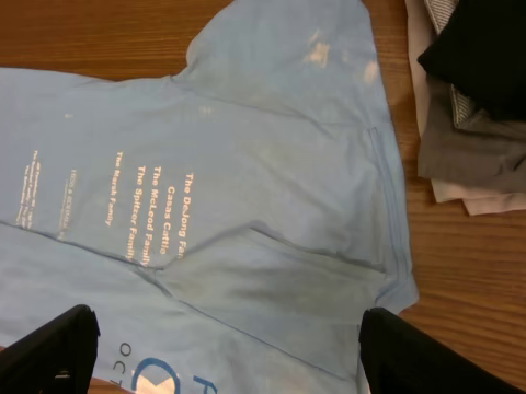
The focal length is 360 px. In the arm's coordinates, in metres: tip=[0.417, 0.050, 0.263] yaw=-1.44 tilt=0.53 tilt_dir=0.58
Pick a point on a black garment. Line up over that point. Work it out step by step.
Black garment: at (505, 50)
Going straight down, the gripper lands at: (295, 242)
Error right in the image ≈ 0.128 m
Error up in the image ≈ 0.123 m
Image right, in the arm's axes = (cos(yaw), sin(yaw)) = (cos(-1.44), sin(-1.44)) = (0.130, -0.991)
Image up, in the arm's axes = (-sin(yaw), cos(yaw)) = (0.991, 0.130)
Move = error right × image right + error up × image up = 0.128 × (0.130, -0.991) + 0.123 × (0.991, 0.130) = (0.139, -0.111) m
Target = tip + move = (0.417, 0.050) + (0.139, -0.111) = (0.556, -0.061) m
Length of the move = √(0.139² + (-0.111)²) = 0.178 m
Lined up already (within 0.02 m)? 0.178 ≥ 0.02, so no
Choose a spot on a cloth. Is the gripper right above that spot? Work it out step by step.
Cloth: at (486, 201)
Going straight down, the gripper lands at: (295, 242)
Error right in the image ≈ 0.161 m
Error up in the image ≈ 0.039 m
Image right, in the arm's axes = (cos(yaw), sin(yaw)) = (cos(-1.44), sin(-1.44)) = (0.130, -0.991)
Image up, in the arm's axes = (-sin(yaw), cos(yaw)) = (0.991, 0.130)
Move = error right × image right + error up × image up = 0.161 × (0.130, -0.991) + 0.039 × (0.991, 0.130) = (0.060, -0.154) m
Target = tip + move = (0.417, 0.050) + (0.060, -0.154) = (0.477, -0.104) m
Length of the move = √(0.060² + (-0.154)²) = 0.165 m
Lined up (within 0.02 m)? 0.165 ≥ 0.02, so no
